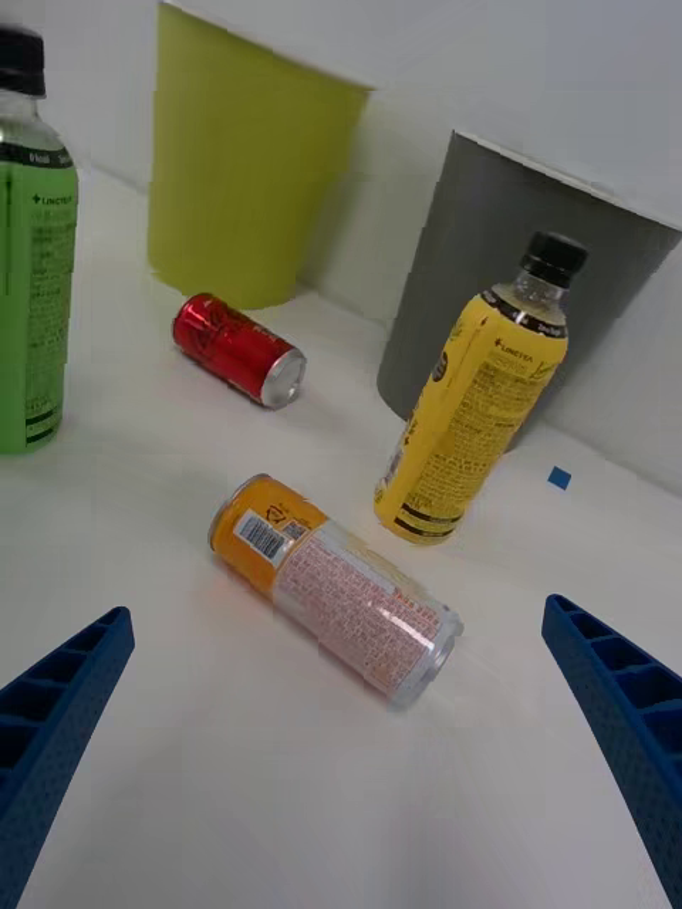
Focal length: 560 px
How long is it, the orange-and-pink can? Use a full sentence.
At its longest, the orange-and-pink can measures roughly 132 mm.

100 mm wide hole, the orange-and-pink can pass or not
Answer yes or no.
yes

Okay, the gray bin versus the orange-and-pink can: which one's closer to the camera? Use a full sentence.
Of the two, the gray bin and the orange-and-pink can, the one nearest the camera is the orange-and-pink can.

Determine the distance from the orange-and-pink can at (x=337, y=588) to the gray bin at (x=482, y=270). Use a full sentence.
A straight line from the orange-and-pink can to the gray bin would be 274 mm long.

